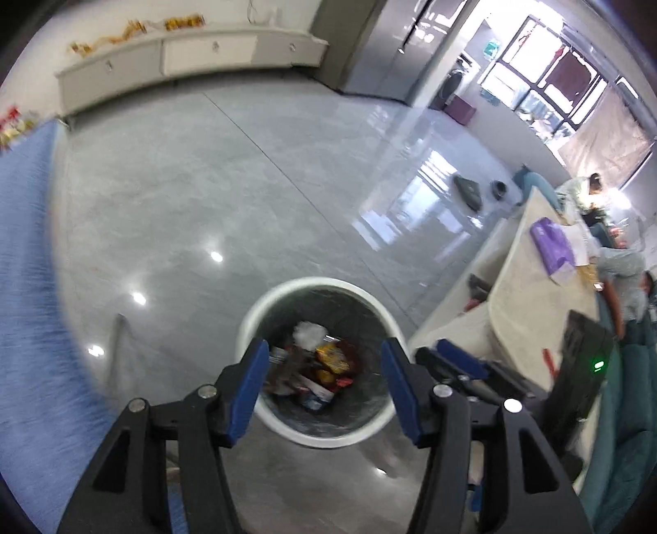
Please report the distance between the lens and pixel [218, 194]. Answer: 72.8 cm.
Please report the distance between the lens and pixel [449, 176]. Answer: 139.4 cm.
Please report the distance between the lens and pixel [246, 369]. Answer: 10.0 cm.
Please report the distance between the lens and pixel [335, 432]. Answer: 29.5 cm.
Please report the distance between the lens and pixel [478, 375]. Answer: 18.0 cm.
